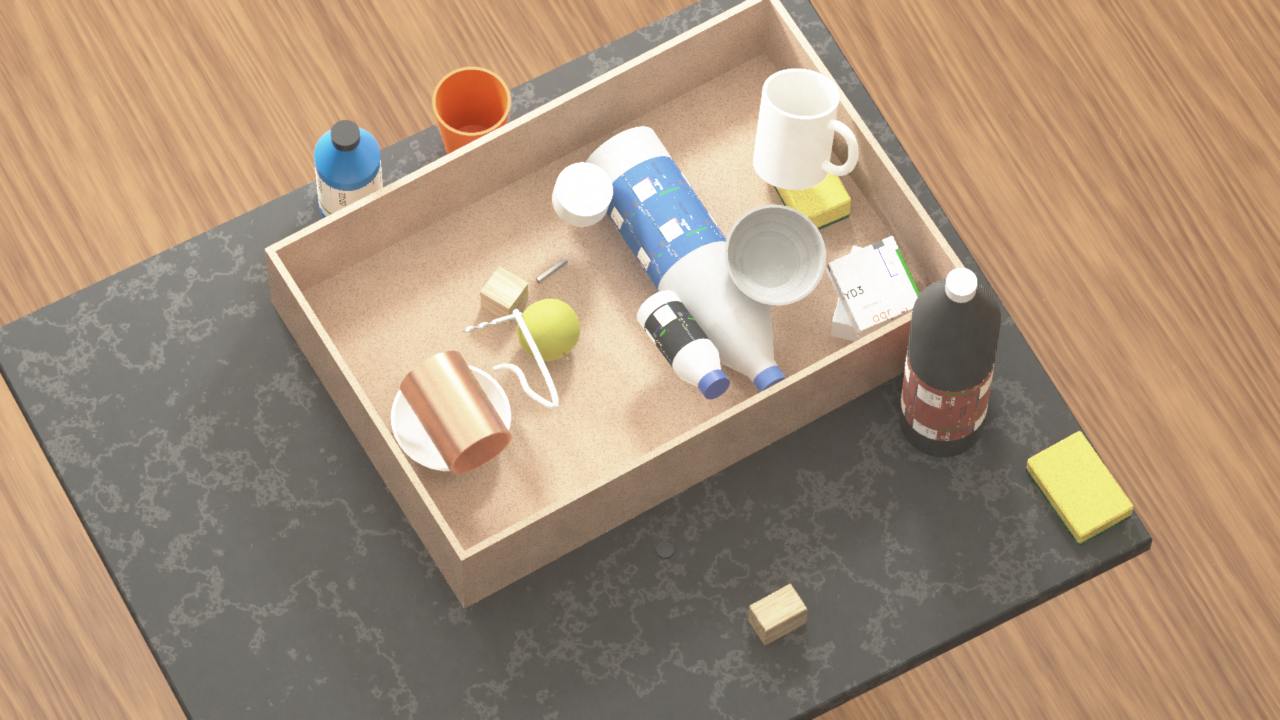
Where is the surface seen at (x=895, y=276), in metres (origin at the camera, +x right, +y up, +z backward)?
(0.261, 0.085, -5.294)

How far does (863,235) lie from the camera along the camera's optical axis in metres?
5.394

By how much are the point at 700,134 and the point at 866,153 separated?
7.99 inches

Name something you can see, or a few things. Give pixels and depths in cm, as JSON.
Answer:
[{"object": "cap", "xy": [582, 194], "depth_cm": 530.2}, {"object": "mug", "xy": [455, 412], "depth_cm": 517.3}]

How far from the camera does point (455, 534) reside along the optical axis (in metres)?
5.241

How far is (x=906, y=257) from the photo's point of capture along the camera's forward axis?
5383mm

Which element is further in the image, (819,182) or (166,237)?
(166,237)

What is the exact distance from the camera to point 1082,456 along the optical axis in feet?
17.260

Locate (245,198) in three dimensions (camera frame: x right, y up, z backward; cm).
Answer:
(-48.0, 19.6, -630.6)

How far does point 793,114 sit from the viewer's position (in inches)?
209.90

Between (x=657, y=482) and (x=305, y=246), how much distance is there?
0.435 metres

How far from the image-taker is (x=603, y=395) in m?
5.311

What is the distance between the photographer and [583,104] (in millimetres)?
5356

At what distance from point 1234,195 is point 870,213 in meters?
1.036

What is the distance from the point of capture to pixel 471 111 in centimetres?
542.6

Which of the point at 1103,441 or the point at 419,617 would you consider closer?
the point at 419,617

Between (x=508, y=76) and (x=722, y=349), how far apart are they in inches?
46.93
